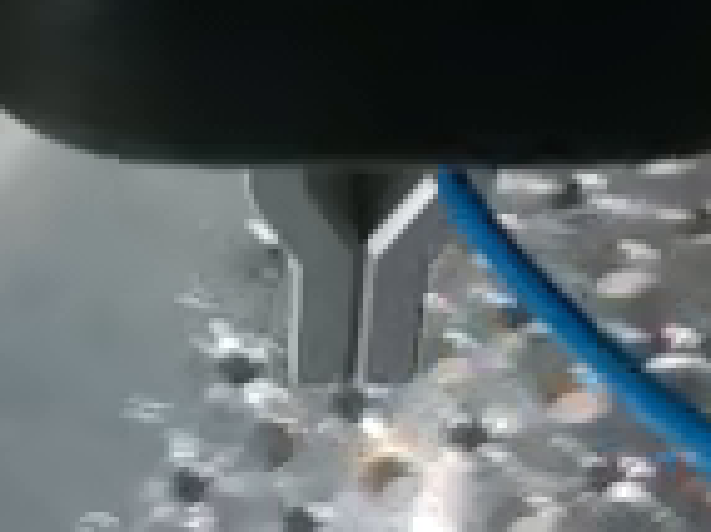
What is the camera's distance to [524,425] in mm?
219

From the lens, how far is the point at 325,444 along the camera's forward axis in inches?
8.90

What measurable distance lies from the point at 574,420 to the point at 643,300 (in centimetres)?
2.0

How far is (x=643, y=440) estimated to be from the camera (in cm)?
21.3

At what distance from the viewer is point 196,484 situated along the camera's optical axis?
0.229m

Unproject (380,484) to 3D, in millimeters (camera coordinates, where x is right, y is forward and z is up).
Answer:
(4, 221, -32)

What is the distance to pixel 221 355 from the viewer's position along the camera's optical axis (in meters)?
0.237

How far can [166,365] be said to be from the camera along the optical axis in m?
0.239

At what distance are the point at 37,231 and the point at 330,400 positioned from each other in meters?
0.064

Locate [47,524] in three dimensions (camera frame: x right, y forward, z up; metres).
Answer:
(-0.048, 0.234, -0.041)

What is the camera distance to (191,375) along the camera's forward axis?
0.778ft

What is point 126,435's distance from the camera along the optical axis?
0.236 metres

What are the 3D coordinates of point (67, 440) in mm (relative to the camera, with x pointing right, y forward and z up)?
(-46, 239, -28)

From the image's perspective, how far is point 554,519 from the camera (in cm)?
21.2
